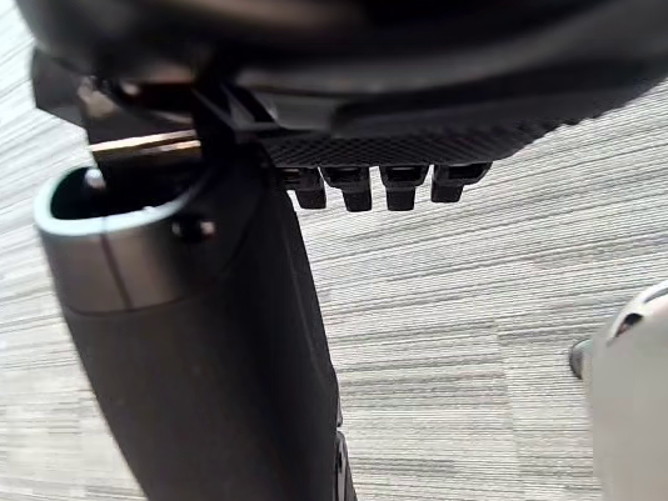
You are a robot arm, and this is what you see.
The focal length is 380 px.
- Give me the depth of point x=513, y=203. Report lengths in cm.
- 51.6 centimetres
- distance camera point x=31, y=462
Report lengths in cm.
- 86.3 centimetres
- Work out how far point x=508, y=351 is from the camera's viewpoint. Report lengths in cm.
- 49.9 centimetres
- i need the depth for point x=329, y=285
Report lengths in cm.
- 62.5 centimetres
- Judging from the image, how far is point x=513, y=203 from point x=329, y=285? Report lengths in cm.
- 30.9 centimetres
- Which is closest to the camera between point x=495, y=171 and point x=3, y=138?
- Point x=495, y=171
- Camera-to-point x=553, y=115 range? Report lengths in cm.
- 5.1 centimetres
